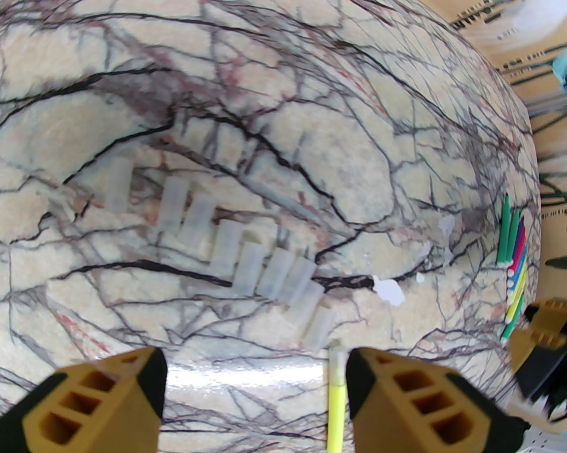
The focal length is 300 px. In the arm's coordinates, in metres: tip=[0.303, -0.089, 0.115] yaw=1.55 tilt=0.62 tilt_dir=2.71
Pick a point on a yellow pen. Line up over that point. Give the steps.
Yellow pen: pixel (335, 399)
Spot straight below the gripper: (198, 298)
Offset right in the picture ≈ 0.111 m
Offset up in the picture ≈ -0.102 m
Picture right, in the arm's axes = (cos(yaw), sin(yaw)) = (cos(1.55), sin(1.55)) = (0.021, 1.000)
Picture up, in the arm's axes = (-sin(yaw), cos(yaw)) = (-1.000, 0.021)
Move = offset right · picture right + offset up · picture up = 0.111 · (0.021, 1.000) + (-0.102) · (-1.000, 0.021) = (0.104, 0.109) m
New position = tip + move = (0.303, -0.089) + (0.104, 0.109) = (0.407, 0.020) m
Length of the move = √(0.104² + 0.109²) = 0.151 m
Lined up already (within 0.02 m)? 0.151 ≥ 0.02, so no
